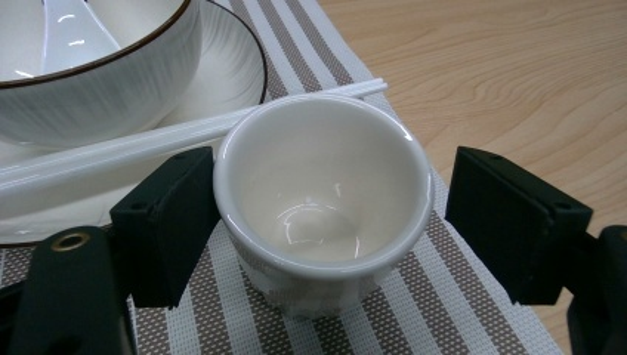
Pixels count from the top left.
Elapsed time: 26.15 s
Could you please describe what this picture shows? A white cup sits between the dark jaws of a gripper on a striped placemat, with white chopsticks, a bowl, a spoon and plates nearby on a wood-grain table.
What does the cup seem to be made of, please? The cup seems to be made of glazed ceramic.
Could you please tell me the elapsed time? The elapsed time is 26.15 s.
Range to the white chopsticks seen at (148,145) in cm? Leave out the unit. 13.3
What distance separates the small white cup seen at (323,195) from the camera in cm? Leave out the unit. 14.0
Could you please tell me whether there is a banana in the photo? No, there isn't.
